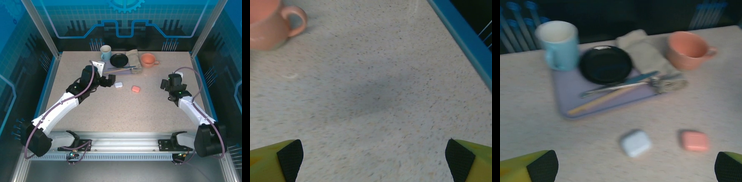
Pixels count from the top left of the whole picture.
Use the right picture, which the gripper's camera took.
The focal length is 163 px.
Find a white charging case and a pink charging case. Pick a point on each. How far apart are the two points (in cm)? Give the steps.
White charging case: pixel (636, 143), depth: about 33.3 cm
Pink charging case: pixel (694, 141), depth: about 35.0 cm
Gap in the image plane: about 12.8 cm
Depth gap = 35.0 - 33.3 = 1.7 cm
Distance = sqrt(gap in the image plane^2 + depth gap^2) = sqrt(12.8^2 + 1.7^2) = 12.9 cm
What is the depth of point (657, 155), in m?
0.344
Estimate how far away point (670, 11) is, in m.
0.538
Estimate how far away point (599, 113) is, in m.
0.381
